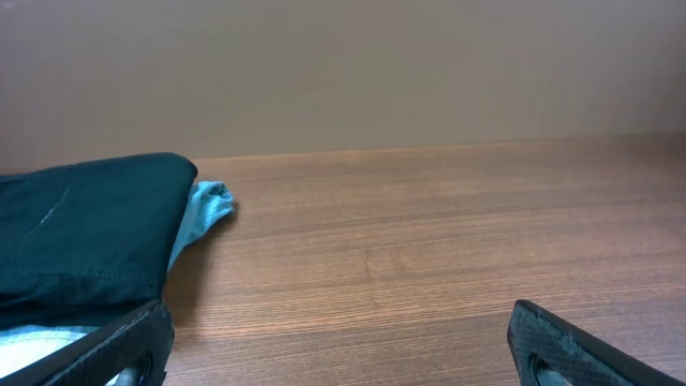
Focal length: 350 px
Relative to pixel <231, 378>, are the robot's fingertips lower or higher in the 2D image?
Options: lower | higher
higher
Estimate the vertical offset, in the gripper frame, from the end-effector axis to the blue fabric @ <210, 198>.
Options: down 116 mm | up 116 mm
down 116 mm
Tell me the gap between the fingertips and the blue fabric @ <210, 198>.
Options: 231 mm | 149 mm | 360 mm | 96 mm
360 mm
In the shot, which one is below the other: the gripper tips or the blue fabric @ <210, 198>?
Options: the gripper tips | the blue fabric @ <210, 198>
the gripper tips
